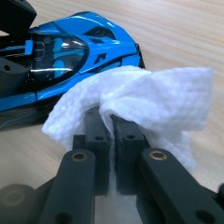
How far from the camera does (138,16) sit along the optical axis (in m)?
0.160

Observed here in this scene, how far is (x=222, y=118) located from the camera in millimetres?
114

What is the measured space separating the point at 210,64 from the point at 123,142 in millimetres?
93

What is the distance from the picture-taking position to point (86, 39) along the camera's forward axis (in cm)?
12.3

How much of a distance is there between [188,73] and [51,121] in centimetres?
5.4

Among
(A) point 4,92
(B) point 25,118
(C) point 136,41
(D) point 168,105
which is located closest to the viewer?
(D) point 168,105

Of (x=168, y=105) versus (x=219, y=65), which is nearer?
(x=168, y=105)

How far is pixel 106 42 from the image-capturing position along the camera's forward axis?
0.399 ft

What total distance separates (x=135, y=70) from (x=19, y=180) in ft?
0.281

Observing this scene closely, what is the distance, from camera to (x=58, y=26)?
0.128 m

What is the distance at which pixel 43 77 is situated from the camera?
0.108 meters

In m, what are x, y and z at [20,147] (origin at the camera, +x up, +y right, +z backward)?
(-0.021, -0.056, -0.118)

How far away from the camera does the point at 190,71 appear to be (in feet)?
0.229

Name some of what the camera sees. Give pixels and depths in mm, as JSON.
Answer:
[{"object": "white wipe", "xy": [151, 98], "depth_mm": 75}]

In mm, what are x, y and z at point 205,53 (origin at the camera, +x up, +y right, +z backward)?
(37, 59, -136)

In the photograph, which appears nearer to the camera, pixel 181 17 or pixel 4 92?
pixel 4 92

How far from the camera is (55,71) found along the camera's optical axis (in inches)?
4.34

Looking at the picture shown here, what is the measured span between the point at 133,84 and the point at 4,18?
0.094 meters
